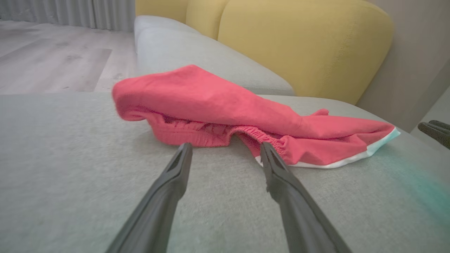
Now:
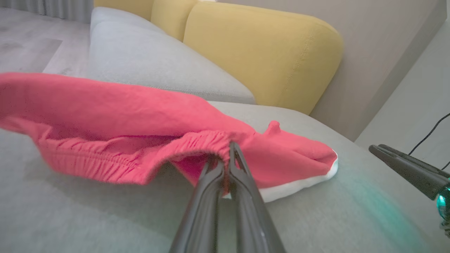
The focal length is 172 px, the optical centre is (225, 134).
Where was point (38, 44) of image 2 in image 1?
[93, 54]
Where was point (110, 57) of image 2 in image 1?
[159, 60]
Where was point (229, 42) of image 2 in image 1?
[265, 36]
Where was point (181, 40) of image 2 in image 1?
[216, 38]
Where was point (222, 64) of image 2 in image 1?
[257, 59]
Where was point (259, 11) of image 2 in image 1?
[297, 0]
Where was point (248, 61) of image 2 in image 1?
[286, 52]
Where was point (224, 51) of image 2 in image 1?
[259, 45]
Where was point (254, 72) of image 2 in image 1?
[292, 63]
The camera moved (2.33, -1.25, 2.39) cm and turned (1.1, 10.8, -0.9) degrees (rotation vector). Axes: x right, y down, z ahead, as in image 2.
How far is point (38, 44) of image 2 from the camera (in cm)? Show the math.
Same point in image 1: (93, 54)
Lens distortion: too large to triangulate
Depth by eye ~ 132.4 cm
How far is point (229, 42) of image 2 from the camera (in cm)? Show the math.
Same point in image 1: (265, 36)
Lens distortion: small
Corrected for the turn = (265, 36) rotated by (-1.1, -10.8, 0.9) degrees = (233, 43)
Disparity in x = 233 - 229 = 4 px, too small to triangulate
Depth by eye ~ 86.4 cm
